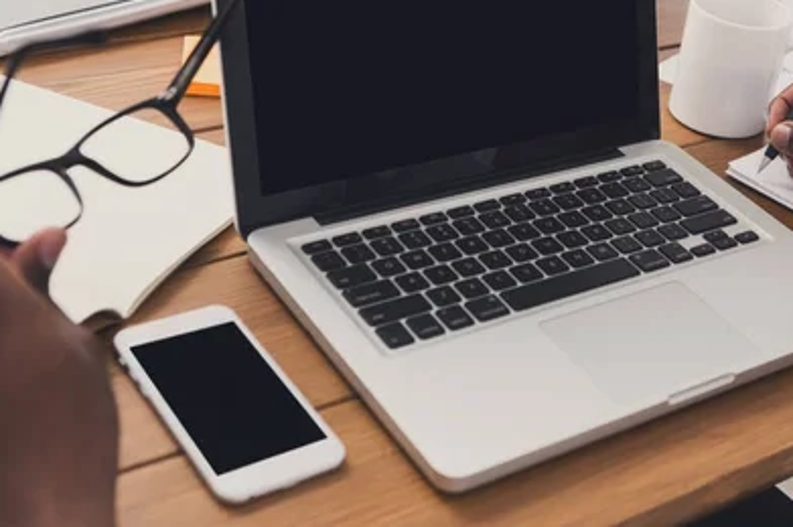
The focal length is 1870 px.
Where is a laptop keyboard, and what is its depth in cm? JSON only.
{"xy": [520, 250], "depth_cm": 103.0}
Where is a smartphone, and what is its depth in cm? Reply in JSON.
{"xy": [228, 404], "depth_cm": 91.6}
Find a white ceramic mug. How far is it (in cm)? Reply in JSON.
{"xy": [731, 61], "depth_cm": 121.1}
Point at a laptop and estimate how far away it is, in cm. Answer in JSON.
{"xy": [491, 151], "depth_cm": 108.4}
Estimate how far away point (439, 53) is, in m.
1.069
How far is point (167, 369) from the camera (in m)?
0.930
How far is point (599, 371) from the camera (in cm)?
95.6
